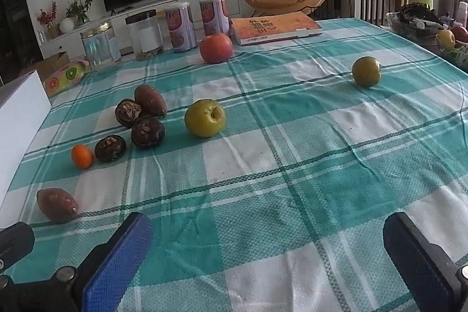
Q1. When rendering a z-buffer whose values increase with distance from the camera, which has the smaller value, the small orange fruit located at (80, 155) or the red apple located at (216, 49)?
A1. The small orange fruit.

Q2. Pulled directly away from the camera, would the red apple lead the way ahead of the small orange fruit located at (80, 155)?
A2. Yes.

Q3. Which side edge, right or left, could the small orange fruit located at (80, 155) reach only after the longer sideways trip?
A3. Right.

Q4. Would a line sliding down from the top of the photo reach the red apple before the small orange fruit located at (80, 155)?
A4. Yes.

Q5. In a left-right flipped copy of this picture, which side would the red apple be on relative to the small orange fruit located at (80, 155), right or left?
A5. Left.

